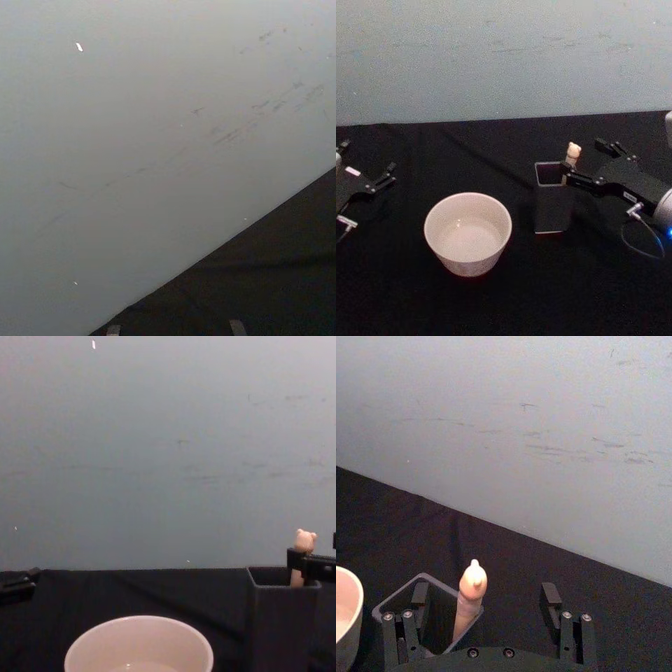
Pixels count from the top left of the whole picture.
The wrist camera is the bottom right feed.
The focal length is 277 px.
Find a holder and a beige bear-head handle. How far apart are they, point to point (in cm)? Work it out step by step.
Holder: at (400, 601), depth ≈ 21.1 cm
Beige bear-head handle: at (472, 589), depth ≈ 16.7 cm
Offset across the image ≈ 5.9 cm
Depth offset = 21.1 - 16.7 = 4.4 cm
Total distance = √(offset across the image² + depth offset²) = √(5.9² + 4.4²) = 7.4 cm
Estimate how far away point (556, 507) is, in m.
0.44
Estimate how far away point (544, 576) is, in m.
0.39
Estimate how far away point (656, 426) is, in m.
0.32
